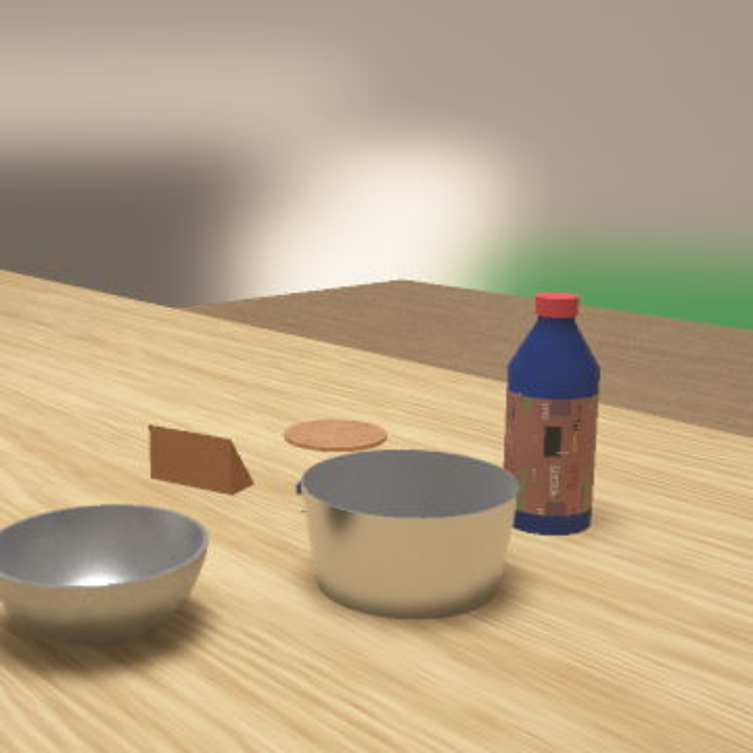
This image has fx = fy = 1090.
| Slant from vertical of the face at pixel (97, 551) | 32 deg |
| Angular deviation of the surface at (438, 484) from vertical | 8 deg |
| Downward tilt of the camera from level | 13 deg |
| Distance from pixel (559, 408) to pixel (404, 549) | 190 millimeters |
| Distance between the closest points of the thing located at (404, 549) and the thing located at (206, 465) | 137 millimeters |
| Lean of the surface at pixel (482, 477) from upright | 7 deg |
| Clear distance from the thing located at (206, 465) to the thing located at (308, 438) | 105 millimeters |
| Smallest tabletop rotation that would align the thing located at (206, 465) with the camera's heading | 62 deg |
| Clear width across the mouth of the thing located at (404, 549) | 134 millimeters |
